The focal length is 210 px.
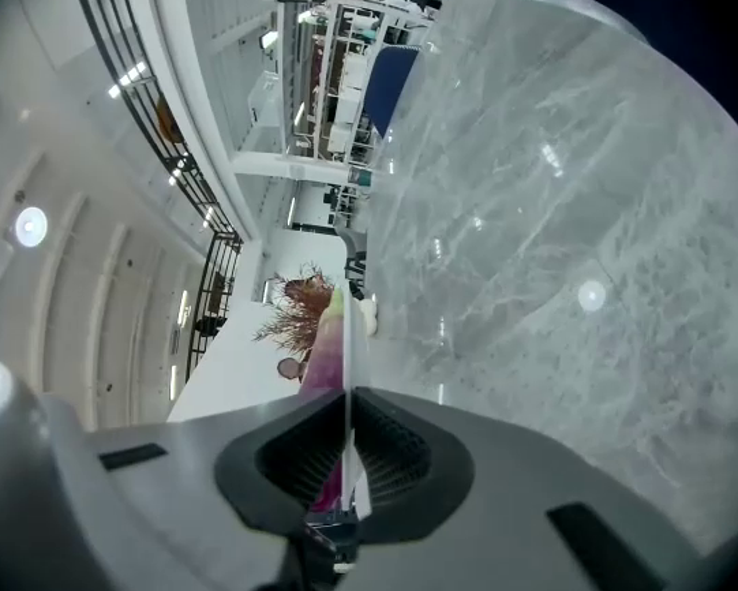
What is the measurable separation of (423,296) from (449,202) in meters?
0.137

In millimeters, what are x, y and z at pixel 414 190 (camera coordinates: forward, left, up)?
(370, -88, 201)

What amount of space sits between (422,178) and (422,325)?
25.7cm

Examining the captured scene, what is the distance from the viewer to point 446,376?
0.227 meters

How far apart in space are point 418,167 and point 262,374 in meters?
3.141

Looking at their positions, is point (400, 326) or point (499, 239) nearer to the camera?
point (499, 239)

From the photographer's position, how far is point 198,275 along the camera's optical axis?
21.124ft

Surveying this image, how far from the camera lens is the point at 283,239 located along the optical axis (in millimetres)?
5788

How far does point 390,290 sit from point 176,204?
7.778 metres

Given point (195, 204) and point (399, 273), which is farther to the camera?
point (195, 204)

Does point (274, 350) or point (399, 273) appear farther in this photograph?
point (274, 350)

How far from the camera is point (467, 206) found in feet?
0.721

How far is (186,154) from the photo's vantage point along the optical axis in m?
2.189

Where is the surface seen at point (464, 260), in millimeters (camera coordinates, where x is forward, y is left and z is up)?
(221, -107, 39)

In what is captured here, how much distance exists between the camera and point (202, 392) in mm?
2388

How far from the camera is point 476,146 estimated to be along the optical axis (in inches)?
7.79

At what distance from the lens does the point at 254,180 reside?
3551mm

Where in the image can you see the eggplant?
(323, 343)
